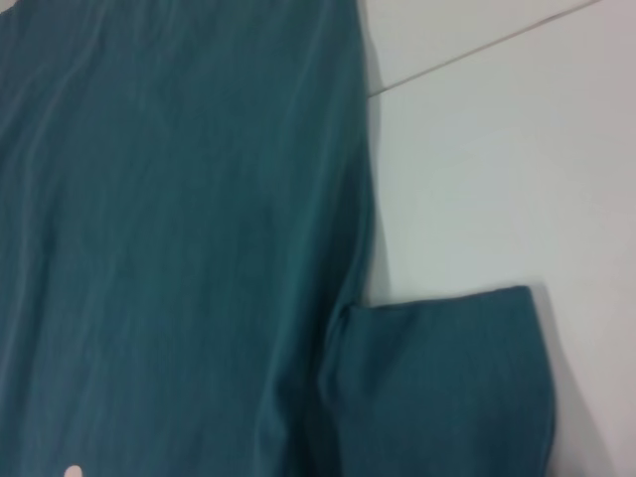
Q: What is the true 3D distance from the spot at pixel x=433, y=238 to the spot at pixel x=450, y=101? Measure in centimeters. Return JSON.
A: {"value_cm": 7.5}
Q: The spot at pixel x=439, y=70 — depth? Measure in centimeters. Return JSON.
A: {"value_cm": 30.8}
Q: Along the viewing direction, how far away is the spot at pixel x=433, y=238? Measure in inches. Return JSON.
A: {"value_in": 10.4}
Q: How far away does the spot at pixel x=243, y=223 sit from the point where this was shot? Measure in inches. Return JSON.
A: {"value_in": 12.6}
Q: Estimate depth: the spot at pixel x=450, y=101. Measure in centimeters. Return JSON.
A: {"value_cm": 29.5}
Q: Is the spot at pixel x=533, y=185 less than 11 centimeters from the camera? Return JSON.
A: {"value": false}
